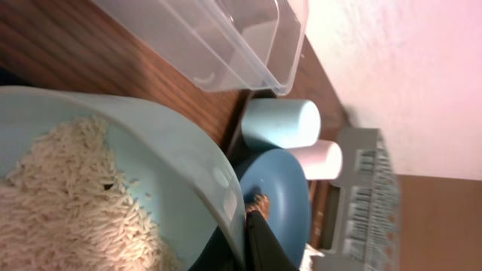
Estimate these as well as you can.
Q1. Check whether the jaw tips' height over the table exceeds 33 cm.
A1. no

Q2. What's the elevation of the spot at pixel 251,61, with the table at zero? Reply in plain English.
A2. It's 9 cm up.

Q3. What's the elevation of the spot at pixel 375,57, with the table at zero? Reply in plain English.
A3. Its height is 11 cm.

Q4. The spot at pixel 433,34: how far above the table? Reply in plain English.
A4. It's 20 cm up.

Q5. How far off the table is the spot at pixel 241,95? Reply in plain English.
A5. It's 0 cm up.

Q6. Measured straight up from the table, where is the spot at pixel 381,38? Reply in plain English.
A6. It's 13 cm up.

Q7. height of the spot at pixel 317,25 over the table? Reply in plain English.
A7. It's 3 cm up.

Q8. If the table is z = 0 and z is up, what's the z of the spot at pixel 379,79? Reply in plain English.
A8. It's 10 cm up.

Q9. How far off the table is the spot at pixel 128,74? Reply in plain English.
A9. Its height is 0 cm.

